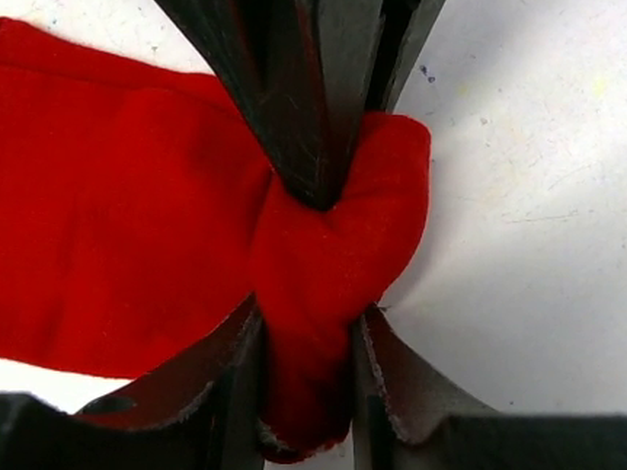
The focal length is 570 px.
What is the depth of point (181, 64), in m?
0.170
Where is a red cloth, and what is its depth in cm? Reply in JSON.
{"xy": [82, 205], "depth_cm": 15.8}
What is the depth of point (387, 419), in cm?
7.0
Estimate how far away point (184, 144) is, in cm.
16.2
